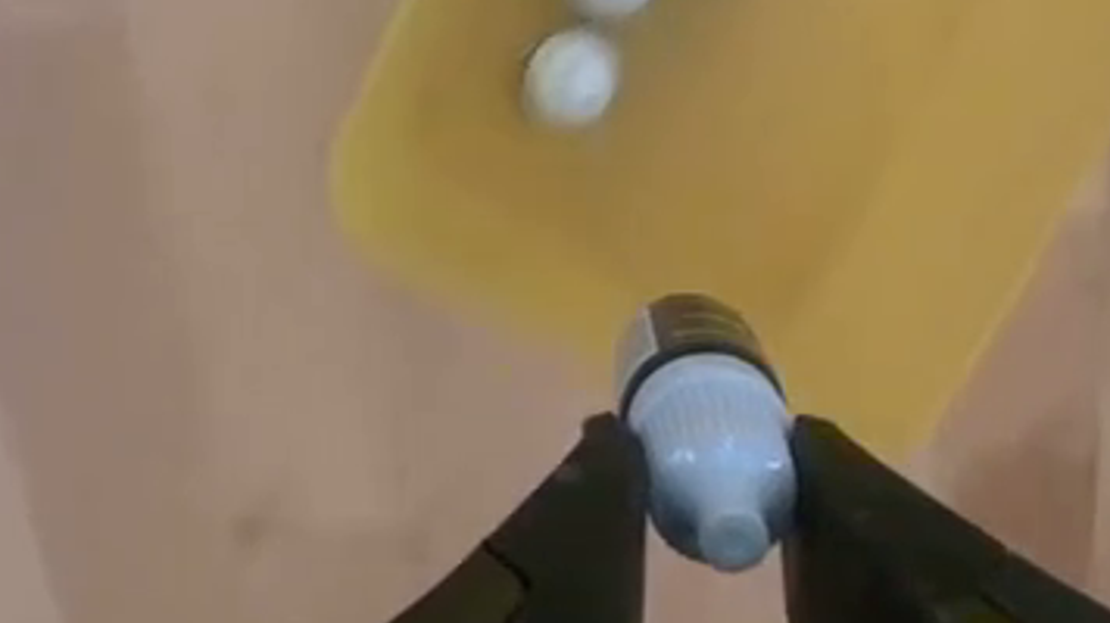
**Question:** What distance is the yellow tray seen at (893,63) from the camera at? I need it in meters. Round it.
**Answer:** 0.24

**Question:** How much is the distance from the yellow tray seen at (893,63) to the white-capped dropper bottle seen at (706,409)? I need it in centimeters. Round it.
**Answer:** 17

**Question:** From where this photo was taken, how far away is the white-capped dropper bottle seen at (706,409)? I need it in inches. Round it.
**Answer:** 4

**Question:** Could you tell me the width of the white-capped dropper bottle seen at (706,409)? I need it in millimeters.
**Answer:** 15

